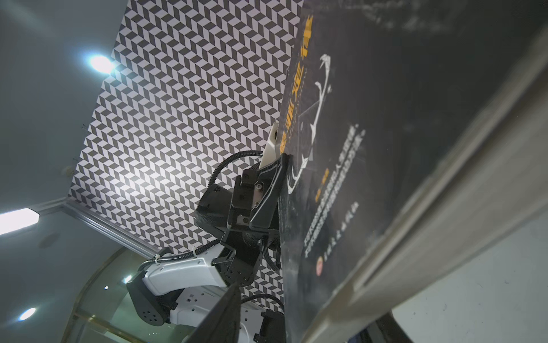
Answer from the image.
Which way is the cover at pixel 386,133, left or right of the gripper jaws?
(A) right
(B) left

(A) right

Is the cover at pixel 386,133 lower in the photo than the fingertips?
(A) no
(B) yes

(A) no

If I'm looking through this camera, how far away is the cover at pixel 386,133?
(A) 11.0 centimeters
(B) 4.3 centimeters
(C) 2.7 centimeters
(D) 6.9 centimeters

(B) 4.3 centimeters

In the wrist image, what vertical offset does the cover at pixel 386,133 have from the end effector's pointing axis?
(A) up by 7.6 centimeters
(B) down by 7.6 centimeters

(A) up by 7.6 centimeters

